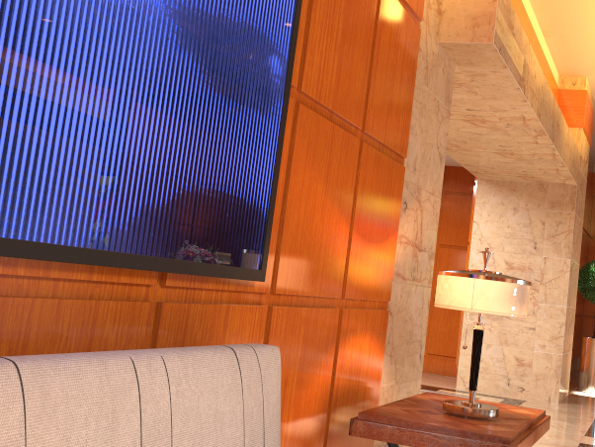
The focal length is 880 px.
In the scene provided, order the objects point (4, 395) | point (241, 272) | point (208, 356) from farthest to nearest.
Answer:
point (241, 272), point (208, 356), point (4, 395)

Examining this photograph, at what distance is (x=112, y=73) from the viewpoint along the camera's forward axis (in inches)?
87.9

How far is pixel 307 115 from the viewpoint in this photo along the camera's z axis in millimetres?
3532

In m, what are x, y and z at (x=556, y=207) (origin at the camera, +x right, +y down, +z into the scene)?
(3.33, -0.20, 11.02)

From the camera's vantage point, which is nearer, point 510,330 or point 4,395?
point 4,395

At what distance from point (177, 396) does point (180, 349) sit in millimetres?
151

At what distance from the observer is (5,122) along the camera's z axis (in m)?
1.91

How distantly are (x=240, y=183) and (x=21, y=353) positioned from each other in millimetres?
1029

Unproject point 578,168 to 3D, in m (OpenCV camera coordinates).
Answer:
(3.59, -0.70, 10.94)

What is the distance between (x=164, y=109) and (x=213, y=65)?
0.30m

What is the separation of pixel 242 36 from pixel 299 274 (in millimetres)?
1137

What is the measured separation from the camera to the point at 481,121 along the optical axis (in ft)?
25.3

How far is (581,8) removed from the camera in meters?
8.55

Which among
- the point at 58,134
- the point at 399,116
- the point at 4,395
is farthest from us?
the point at 399,116

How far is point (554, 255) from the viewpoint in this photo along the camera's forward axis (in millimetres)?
10975

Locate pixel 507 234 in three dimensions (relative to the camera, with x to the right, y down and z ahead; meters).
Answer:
(2.73, 0.15, 11.23)

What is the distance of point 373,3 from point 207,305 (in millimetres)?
1903

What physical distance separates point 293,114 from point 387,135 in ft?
4.03

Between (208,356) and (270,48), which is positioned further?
(270,48)

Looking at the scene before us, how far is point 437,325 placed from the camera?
504 inches

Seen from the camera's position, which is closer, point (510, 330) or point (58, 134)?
point (58, 134)

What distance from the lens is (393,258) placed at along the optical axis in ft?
15.8

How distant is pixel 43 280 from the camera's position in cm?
220
